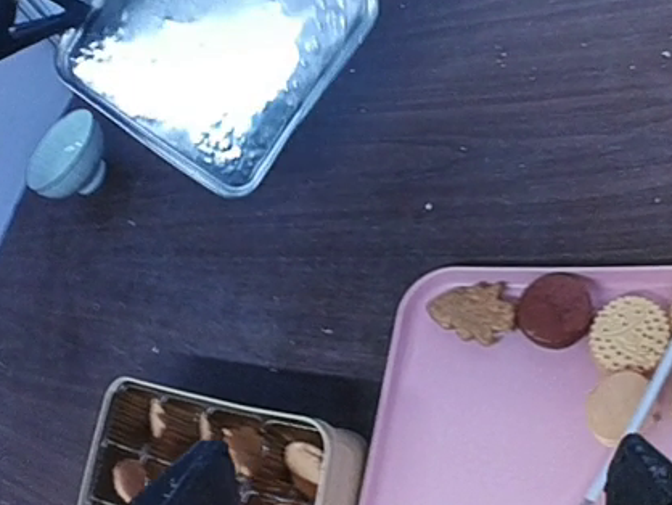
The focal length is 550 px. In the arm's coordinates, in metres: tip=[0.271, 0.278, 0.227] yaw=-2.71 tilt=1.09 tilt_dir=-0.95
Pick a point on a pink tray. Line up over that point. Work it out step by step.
Pink tray: at (486, 455)
Spot straight below the gripper: (553, 502)
Offset right in the picture ~ -0.036 m
Offset up in the picture ~ 0.032 m
Picture right, in the arm's axes = (cos(yaw), sin(yaw)) = (cos(-2.71), sin(-2.71)) = (-0.908, -0.418)
Picture up, in the arm's axes = (-sin(yaw), cos(yaw)) = (0.418, -0.908)
Move = offset right * picture right + offset up * picture up = -0.036 * (-0.908, -0.418) + 0.032 * (0.418, -0.908) = (0.046, -0.014) m
New position = tip + move = (0.271, 0.278) + (0.046, -0.014) = (0.317, 0.264) m
Length of the move = sqrt(0.046**2 + (-0.014)**2) = 0.048 m
Lined up already (within 0.02 m)? 0.048 >= 0.02, so no
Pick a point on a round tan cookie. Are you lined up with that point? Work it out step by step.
Round tan cookie: at (629, 336)
Spot straight below the gripper: (553, 502)
Offset right in the picture ~ 0.053 m
Offset up in the picture ~ 0.086 m
Picture right, in the arm's axes = (cos(yaw), sin(yaw)) = (cos(-2.71), sin(-2.71)) = (-0.908, -0.418)
Picture up, in the arm's axes = (-sin(yaw), cos(yaw)) = (0.418, -0.908)
Move = offset right * picture right + offset up * picture up = 0.053 * (-0.908, -0.418) + 0.086 * (0.418, -0.908) = (-0.012, -0.100) m
New position = tip + move = (0.271, 0.278) + (-0.012, -0.100) = (0.259, 0.178) m
Length of the move = sqrt((-0.012)**2 + (-0.100)**2) = 0.101 m
Lined up (within 0.02 m)? 0.101 >= 0.02, so no
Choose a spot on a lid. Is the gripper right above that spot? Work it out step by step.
Lid: at (225, 21)
Spot straight below the gripper: (553, 502)
Offset right in the picture ~ -0.168 m
Offset up in the picture ~ 0.303 m
Picture right, in the arm's axes = (cos(yaw), sin(yaw)) = (cos(-2.71), sin(-2.71)) = (-0.908, -0.418)
Picture up, in the arm's axes = (-sin(yaw), cos(yaw)) = (0.418, -0.908)
Move = offset right * picture right + offset up * picture up = -0.168 * (-0.908, -0.418) + 0.303 * (0.418, -0.908) = (0.279, -0.205) m
New position = tip + move = (0.271, 0.278) + (0.279, -0.205) = (0.550, 0.073) m
Length of the move = sqrt(0.279**2 + (-0.205)**2) = 0.346 m
Lined up (within 0.02 m)? 0.346 >= 0.02, so no
